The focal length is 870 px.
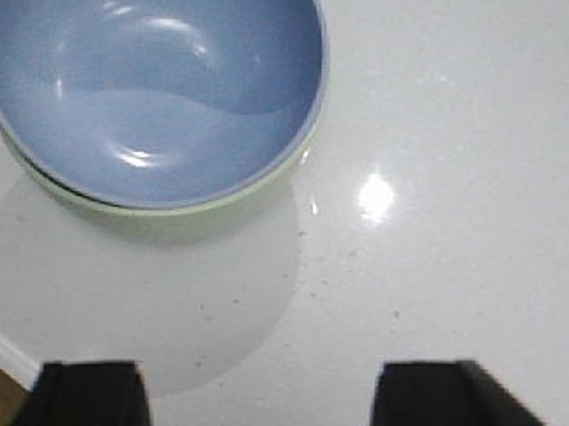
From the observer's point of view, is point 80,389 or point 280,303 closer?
point 80,389

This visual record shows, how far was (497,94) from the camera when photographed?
419 millimetres

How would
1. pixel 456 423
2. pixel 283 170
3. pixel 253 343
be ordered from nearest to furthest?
pixel 456 423 < pixel 283 170 < pixel 253 343

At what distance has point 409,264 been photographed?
36.9 cm

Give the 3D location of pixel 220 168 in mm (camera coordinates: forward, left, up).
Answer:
(369, 27, 19)

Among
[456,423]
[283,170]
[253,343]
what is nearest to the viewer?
[456,423]

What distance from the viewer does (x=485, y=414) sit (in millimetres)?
99

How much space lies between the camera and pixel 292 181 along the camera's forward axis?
0.390 m

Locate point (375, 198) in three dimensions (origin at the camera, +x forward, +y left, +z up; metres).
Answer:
(0.386, -0.040, 0.006)

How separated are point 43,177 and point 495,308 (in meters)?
0.187

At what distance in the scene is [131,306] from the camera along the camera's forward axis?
13.97 inches

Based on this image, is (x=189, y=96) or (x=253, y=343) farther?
(x=189, y=96)

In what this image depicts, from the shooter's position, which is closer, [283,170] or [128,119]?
[283,170]

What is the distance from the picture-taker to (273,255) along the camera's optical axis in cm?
37.0

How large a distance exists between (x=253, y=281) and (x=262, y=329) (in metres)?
0.022

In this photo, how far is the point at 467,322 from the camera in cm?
35.7

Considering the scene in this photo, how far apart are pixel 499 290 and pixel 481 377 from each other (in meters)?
0.267

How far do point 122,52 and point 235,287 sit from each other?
0.114 meters

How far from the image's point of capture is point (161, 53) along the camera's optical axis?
1.258 feet

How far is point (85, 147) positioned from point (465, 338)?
174 mm

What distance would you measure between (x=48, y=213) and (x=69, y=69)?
0.208 ft

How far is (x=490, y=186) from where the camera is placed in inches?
15.41

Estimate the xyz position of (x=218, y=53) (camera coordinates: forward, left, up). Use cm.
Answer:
(38.7, 3.0, 7.1)
